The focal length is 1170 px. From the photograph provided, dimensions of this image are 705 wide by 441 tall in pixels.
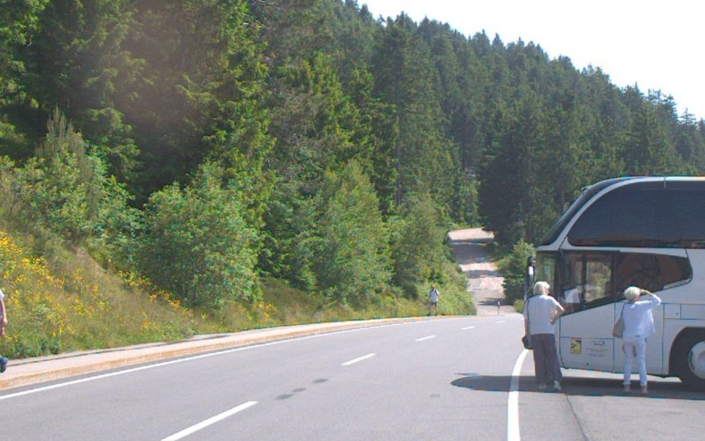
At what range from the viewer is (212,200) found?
3878 cm

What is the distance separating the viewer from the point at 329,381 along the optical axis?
61.1 ft

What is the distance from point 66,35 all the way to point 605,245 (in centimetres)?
2893

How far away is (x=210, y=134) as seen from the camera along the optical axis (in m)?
46.0

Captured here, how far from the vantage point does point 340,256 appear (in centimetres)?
5785

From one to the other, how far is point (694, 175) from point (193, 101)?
2789 centimetres

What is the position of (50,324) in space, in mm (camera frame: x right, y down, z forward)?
(-6459, 2119, 24905)

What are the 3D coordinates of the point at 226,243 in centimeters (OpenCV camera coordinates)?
(-422, 73, 3920)

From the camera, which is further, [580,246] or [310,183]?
[310,183]

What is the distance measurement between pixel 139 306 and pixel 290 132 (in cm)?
2726

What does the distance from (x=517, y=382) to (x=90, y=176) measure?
65.4 feet

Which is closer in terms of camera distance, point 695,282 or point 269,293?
point 695,282

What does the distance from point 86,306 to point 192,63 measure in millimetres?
20124

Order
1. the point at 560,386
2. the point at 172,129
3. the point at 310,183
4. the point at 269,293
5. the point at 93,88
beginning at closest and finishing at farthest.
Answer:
the point at 560,386 → the point at 93,88 → the point at 172,129 → the point at 269,293 → the point at 310,183

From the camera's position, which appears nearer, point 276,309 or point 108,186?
point 108,186

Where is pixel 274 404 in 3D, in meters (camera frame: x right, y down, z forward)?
(-1.01, 2.26, 14.95)

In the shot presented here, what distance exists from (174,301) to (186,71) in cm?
1316

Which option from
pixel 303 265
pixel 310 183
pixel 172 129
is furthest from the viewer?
pixel 310 183

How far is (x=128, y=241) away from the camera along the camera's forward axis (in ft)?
124

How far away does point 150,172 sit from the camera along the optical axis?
4484cm

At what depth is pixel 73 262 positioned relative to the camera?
32777 mm

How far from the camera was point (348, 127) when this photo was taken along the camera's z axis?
75.8 meters

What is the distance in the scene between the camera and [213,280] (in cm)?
3786
